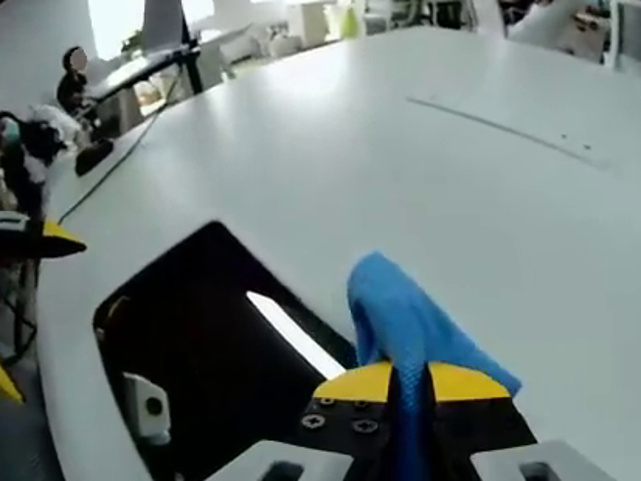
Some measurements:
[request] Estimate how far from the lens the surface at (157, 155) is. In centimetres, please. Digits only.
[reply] 46.1
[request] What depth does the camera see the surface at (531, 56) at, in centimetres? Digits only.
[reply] 56.5
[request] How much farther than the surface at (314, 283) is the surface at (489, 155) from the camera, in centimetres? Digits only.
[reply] 6.9
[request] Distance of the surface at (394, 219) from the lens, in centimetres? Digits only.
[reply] 26.0
